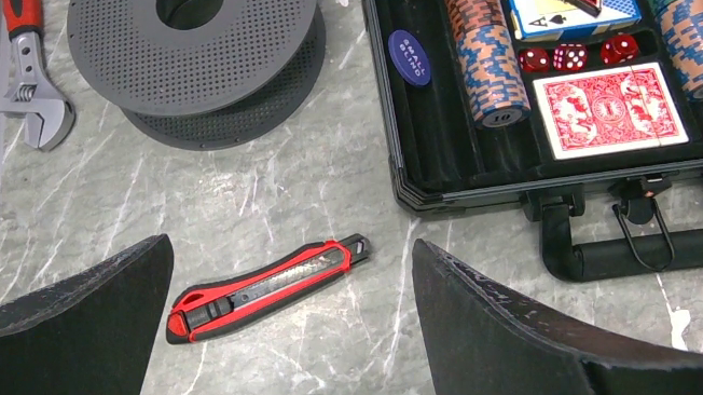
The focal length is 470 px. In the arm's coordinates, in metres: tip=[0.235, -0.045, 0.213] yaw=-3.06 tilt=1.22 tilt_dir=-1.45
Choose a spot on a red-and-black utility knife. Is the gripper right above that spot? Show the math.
Red-and-black utility knife: pixel (217, 307)
Spot straight below the gripper: (329, 307)
Offset right in the image ≈ -0.079 m
Offset up in the image ≈ -0.002 m
Image right, in the arm's axes = (cos(yaw), sin(yaw)) = (cos(-3.06), sin(-3.06)) = (-0.997, -0.082)
Image up, in the arm's axes = (-sin(yaw), cos(yaw)) = (0.082, -0.997)
Move = offset right × image right + offset up × image up = -0.079 × (-0.997, -0.082) + (-0.002) × (0.082, -0.997) = (0.079, 0.008) m
New position = tip + move = (0.235, -0.045) + (0.079, 0.008) = (0.314, -0.037) m
Distance to move = √(0.079² + 0.008²) = 0.079 m
Lined up (within 0.02 m)? 0.079 ≥ 0.02, so no
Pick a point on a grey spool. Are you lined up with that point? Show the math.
Grey spool: pixel (194, 21)
Spot straight below the gripper: (329, 307)
Offset right in the image ≈ -0.106 m
Offset up in the image ≈ 0.224 m
Image right, in the arm's axes = (cos(yaw), sin(yaw)) = (cos(-3.06), sin(-3.06)) = (-0.997, -0.082)
Image up, in the arm's axes = (-sin(yaw), cos(yaw)) = (0.082, -0.997)
Move = offset right × image right + offset up × image up = -0.106 × (-0.997, -0.082) + 0.224 × (0.082, -0.997) = (0.124, -0.215) m
New position = tip + move = (0.235, -0.045) + (0.124, -0.215) = (0.359, -0.260) m
Distance to move = √(0.124² + (-0.215)²) = 0.248 m
Lined up (within 0.02 m)? 0.248 ≥ 0.02, so no
